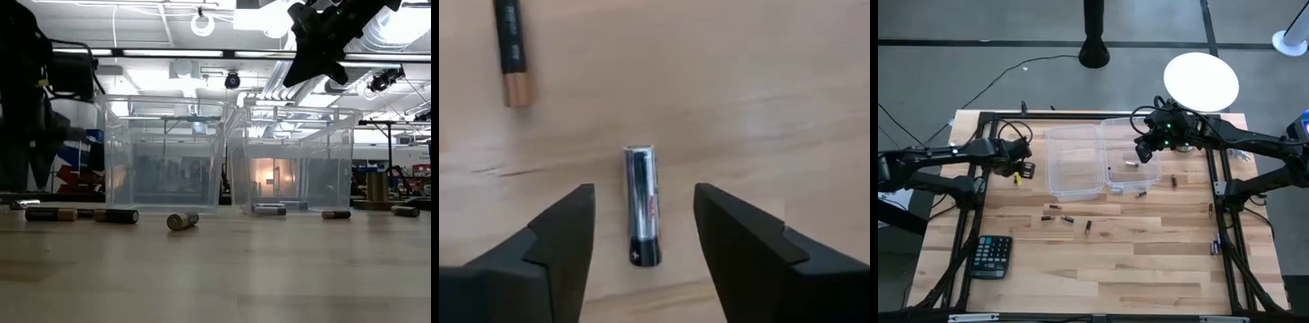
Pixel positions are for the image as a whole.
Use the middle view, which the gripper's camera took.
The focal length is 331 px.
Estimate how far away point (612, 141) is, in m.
0.14
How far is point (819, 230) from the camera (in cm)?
14.8
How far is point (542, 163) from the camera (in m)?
0.14
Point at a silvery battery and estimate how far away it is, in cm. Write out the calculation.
Pixel: (640, 206)
Opposite edges: (640, 145), (646, 267)
Span in pixels = sqrt((646 - 640)^2 + (267 - 145)^2) = 122 px
True span ≈ 5.0 cm
Distance = focal length * true span / span in pixels = 331 * 5.0 / 122 = 13.6 cm
